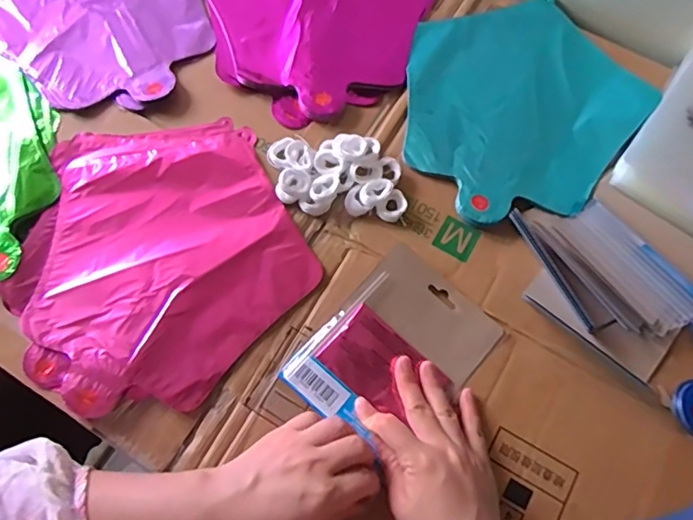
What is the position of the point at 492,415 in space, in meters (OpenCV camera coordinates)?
(0.116, 0.124, 0.447)

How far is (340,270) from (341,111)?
163 millimetres

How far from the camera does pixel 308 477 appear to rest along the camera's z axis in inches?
14.35

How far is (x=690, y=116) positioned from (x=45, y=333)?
1.954 feet

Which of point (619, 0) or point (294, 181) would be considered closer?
point (294, 181)

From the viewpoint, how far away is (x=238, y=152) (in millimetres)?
502

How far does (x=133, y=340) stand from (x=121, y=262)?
7.1cm

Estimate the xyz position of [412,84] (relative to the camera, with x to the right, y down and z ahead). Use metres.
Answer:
(0.064, -0.172, 0.544)

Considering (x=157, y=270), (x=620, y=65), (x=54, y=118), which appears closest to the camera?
(x=157, y=270)

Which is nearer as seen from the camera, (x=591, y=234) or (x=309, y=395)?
(x=309, y=395)

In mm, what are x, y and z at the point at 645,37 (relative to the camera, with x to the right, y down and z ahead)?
(330, -247, 636)

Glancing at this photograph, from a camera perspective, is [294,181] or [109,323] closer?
[109,323]

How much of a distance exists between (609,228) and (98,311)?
0.443m

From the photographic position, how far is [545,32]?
579 millimetres

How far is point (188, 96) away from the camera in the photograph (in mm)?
526

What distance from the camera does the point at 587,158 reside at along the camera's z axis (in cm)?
52.4

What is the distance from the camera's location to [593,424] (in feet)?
1.468

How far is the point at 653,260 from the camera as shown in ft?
1.575

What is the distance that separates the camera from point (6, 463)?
14.57 inches

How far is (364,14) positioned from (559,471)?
0.464m

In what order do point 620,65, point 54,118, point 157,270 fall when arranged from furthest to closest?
1. point 620,65
2. point 54,118
3. point 157,270

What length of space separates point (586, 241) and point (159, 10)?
47.6cm

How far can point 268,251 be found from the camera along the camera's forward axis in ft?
1.540
